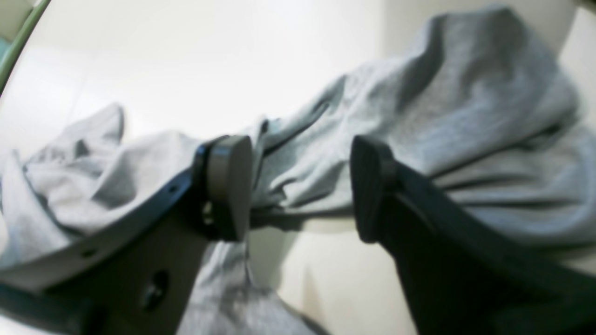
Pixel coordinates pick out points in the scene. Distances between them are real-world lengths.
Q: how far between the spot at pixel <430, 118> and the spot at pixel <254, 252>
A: Around 18.2 centimetres, point to point.
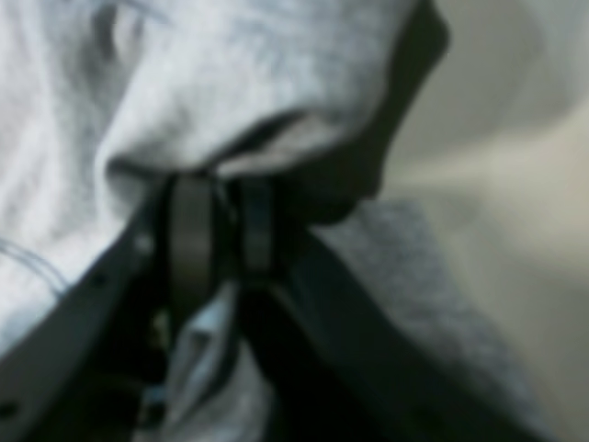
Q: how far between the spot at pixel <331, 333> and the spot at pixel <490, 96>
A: Around 5.8 centimetres, point to point.
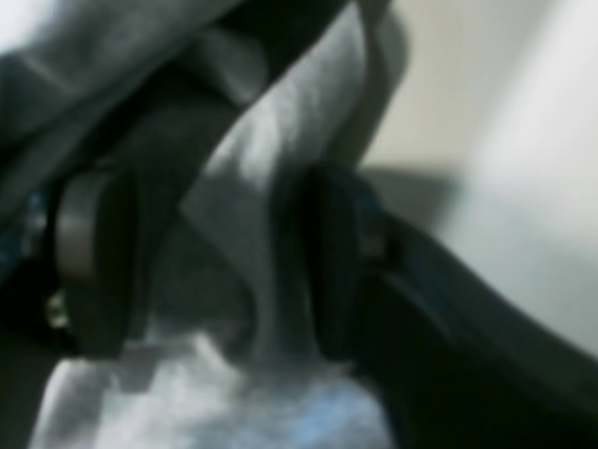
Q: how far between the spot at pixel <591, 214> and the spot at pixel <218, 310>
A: Around 8.1 centimetres, point to point.
